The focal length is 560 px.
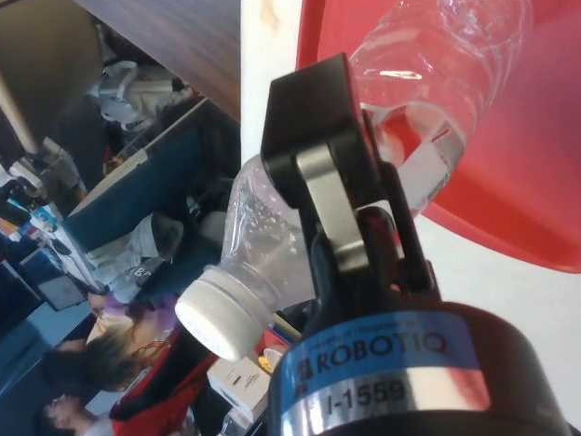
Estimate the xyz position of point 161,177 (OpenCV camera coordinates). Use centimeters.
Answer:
(-48.3, -15.2, 212.8)

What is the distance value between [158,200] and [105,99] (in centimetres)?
50.3

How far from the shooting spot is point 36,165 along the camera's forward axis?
2.067 m

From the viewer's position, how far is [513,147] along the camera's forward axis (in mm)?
371

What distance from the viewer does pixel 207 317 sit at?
20.8 cm

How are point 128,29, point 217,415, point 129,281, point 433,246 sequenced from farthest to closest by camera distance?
point 217,415
point 129,281
point 128,29
point 433,246

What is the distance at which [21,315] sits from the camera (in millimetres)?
3097

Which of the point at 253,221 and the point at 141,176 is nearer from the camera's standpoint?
the point at 253,221

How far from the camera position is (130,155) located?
92.51 inches

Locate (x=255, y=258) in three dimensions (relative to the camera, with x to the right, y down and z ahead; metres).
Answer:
(-0.013, 0.016, 0.217)

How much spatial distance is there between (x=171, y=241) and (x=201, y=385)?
92.9 centimetres

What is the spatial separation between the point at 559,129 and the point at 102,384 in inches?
108.59

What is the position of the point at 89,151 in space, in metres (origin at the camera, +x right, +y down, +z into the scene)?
(-0.844, -0.280, 2.400)

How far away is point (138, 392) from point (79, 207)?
3.138ft

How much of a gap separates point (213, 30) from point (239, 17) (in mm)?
51

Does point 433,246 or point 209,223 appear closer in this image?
point 433,246

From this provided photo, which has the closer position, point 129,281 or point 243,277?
point 243,277

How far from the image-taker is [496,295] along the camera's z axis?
498 mm

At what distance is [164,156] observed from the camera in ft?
6.963

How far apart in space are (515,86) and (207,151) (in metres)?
2.479

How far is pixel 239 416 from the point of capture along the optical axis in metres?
1.528

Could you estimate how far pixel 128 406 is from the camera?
2.484 metres

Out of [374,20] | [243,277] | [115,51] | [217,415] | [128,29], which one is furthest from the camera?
[217,415]
